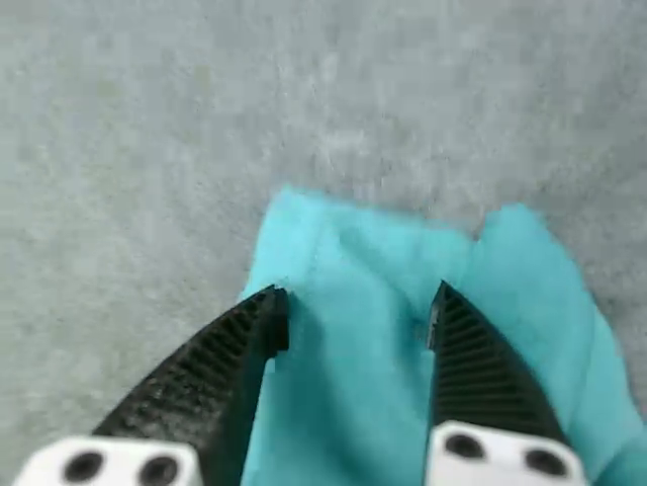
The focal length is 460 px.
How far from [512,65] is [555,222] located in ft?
0.162

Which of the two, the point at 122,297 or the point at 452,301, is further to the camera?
the point at 122,297

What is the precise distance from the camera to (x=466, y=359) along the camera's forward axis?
10.0 centimetres

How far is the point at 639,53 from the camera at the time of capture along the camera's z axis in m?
0.134

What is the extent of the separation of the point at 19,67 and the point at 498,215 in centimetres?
17.3

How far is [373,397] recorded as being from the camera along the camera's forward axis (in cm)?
11.7

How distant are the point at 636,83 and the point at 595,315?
0.229 feet

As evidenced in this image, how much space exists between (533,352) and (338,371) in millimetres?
49

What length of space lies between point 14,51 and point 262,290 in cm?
13.4

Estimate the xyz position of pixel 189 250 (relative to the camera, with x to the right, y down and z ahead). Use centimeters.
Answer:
(-3.9, 0.4, 14.2)

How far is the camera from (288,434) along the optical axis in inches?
4.73

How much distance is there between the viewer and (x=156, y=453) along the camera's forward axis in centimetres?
7.5

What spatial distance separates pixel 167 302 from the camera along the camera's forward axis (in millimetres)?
139

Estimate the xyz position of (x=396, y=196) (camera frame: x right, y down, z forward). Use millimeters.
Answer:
(23, -12, 136)

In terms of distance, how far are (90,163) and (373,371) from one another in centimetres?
11.3

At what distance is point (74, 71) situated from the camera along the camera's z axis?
0.534 feet

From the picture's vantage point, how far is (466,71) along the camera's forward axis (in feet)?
0.461

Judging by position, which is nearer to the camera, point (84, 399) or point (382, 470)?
point (382, 470)

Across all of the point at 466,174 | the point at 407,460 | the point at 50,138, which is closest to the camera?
the point at 407,460

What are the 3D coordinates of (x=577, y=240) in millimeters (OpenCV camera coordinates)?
(71, 1, 126)

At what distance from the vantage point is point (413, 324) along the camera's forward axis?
123 mm

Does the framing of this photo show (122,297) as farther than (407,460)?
Yes

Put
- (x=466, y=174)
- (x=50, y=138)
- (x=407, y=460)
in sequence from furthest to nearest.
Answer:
(x=50, y=138) → (x=466, y=174) → (x=407, y=460)
